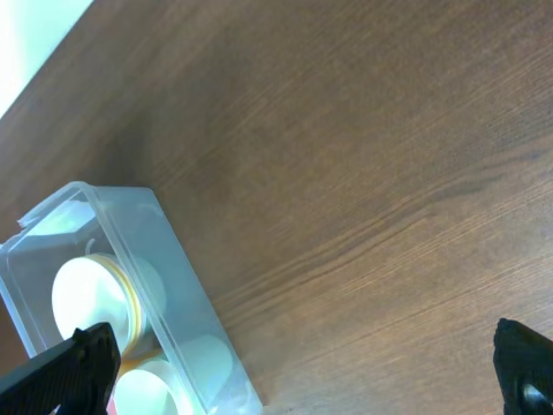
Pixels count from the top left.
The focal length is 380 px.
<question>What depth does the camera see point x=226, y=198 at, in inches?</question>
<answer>16.3 inches</answer>
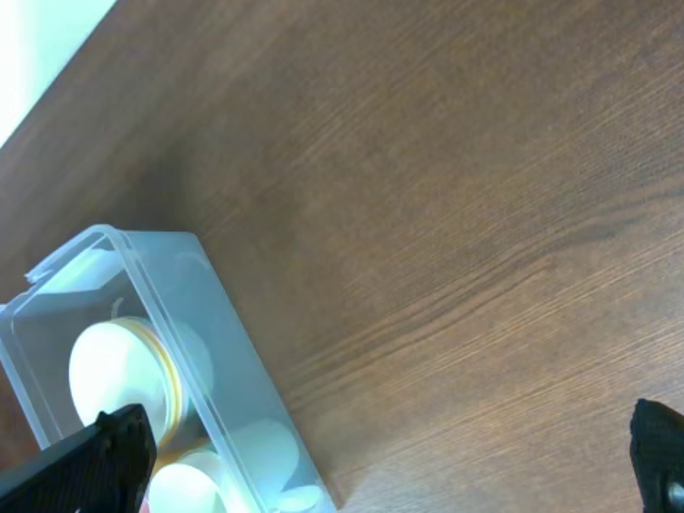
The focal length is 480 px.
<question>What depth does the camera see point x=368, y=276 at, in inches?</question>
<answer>15.2 inches</answer>
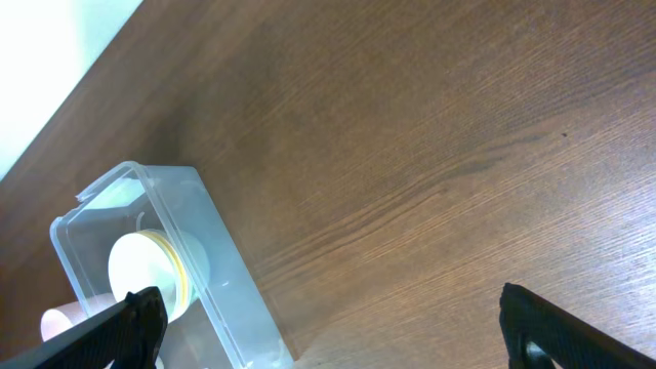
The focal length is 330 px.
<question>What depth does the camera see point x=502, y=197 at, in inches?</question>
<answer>12.3 inches</answer>
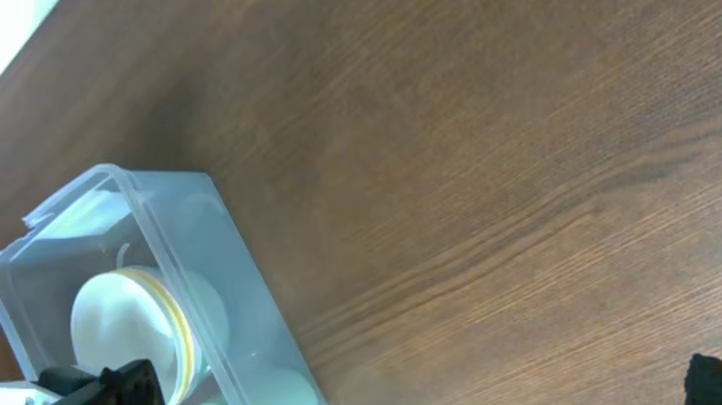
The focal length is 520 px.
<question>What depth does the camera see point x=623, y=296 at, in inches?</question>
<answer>12.5 inches</answer>
